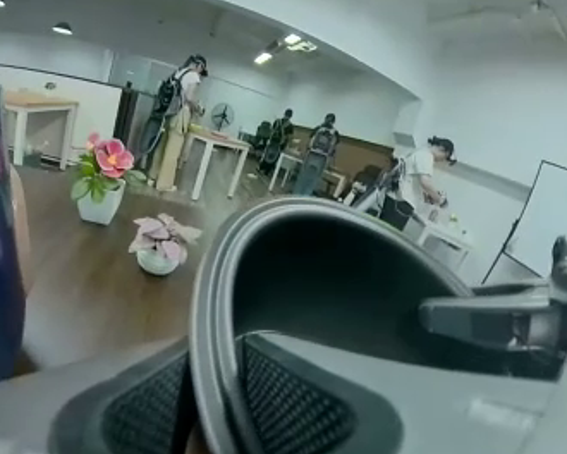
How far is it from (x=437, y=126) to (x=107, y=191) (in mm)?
3756

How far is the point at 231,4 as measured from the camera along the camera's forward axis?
2.033m

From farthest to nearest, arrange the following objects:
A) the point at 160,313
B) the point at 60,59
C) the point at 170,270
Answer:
the point at 60,59 → the point at 170,270 → the point at 160,313

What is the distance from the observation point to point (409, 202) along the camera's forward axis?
2.645 m

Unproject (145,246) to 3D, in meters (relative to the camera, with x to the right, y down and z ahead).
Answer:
(-0.161, 0.026, 0.276)

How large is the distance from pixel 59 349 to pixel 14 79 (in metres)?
3.120

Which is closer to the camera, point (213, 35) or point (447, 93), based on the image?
point (447, 93)

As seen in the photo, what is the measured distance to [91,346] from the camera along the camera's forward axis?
186 mm

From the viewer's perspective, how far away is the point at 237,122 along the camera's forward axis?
4945mm

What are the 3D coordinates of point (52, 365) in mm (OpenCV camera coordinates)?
(-183, 123, 149)

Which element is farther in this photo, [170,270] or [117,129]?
[117,129]

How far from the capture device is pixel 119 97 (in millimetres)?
1998

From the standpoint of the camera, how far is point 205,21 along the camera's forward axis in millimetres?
3900

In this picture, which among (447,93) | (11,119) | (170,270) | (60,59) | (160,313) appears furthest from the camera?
(60,59)

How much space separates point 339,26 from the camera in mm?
2454

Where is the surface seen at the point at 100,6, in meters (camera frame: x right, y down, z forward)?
(-3.174, -4.208, 3.066)

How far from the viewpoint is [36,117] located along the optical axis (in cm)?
168.3

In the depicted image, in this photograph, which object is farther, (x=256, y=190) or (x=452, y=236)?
(x=256, y=190)

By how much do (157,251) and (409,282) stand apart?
0.896 ft

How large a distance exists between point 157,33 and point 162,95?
114.96 inches

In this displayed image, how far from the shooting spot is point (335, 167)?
15.819ft

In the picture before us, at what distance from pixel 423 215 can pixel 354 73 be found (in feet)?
11.398

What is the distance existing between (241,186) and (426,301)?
4.017 m
